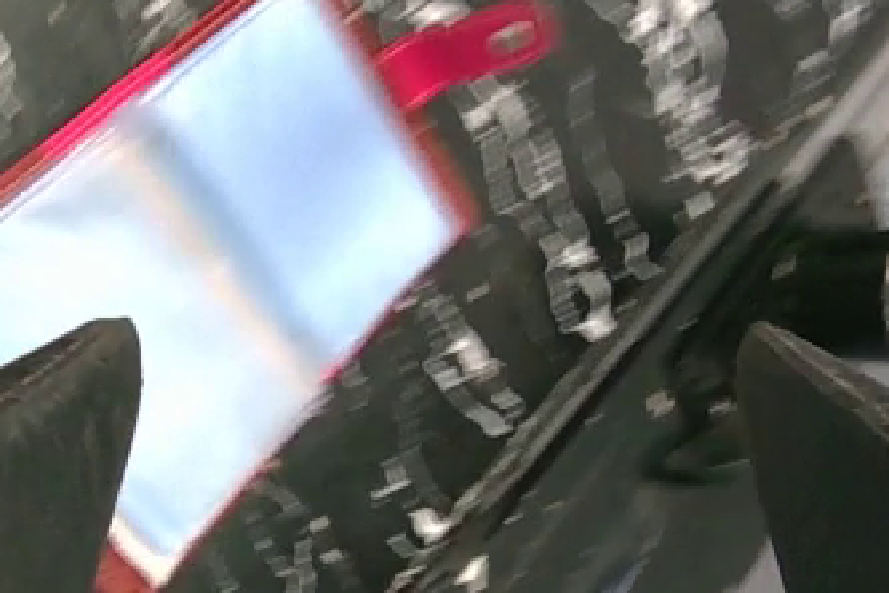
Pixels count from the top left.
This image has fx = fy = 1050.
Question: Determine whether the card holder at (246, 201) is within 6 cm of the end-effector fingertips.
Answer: no

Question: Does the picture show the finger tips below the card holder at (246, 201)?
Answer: yes

